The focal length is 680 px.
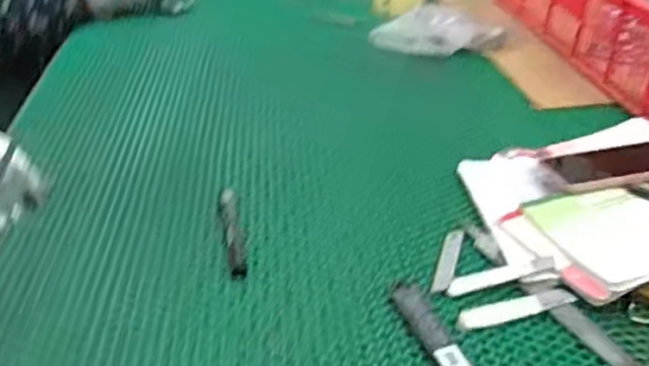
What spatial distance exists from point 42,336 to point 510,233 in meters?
0.452

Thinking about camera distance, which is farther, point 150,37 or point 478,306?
point 150,37

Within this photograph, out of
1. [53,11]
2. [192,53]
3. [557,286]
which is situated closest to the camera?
[557,286]

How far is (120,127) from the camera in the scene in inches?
35.78

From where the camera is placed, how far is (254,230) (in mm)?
709

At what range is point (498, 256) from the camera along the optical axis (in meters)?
0.665

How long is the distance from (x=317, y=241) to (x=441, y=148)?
9.66 inches

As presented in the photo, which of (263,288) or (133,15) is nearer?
(263,288)

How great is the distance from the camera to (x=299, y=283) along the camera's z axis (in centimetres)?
64.6

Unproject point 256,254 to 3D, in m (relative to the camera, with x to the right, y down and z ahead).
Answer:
(-0.067, 0.071, 0.678)

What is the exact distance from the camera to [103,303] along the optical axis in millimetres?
628

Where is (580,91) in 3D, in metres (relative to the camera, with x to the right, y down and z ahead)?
(0.376, -0.134, 1.000)

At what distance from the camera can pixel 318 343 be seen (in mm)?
586

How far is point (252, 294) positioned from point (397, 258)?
0.148 m

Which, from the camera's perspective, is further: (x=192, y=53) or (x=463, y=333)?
(x=192, y=53)

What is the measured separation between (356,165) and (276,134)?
127 mm

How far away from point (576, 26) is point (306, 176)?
521 mm

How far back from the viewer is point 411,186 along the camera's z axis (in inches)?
30.89

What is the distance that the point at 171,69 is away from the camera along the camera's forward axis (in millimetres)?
1028

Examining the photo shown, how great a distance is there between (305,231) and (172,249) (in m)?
0.138

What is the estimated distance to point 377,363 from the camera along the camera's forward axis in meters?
0.564

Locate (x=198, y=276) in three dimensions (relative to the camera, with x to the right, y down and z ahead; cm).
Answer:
(-12.1, 9.0, 65.7)

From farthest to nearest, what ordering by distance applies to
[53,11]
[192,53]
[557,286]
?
1. [53,11]
2. [192,53]
3. [557,286]
